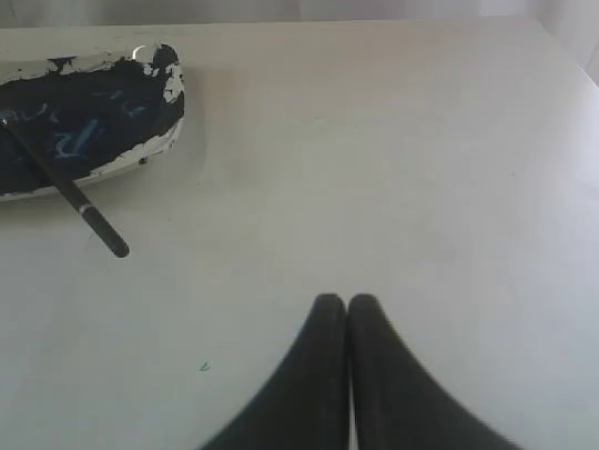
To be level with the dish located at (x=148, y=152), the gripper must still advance 30.7 centimetres.
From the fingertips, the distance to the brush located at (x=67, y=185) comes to 34.0 centimetres.
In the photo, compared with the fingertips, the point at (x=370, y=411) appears lower.
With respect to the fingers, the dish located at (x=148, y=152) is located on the left.
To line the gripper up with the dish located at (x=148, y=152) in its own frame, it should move 14.3 centimetres left and 4.7 centimetres down.
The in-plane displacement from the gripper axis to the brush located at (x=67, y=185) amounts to 19.2 centimetres left and 6.1 centimetres down.
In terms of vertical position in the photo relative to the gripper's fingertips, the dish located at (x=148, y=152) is further up.
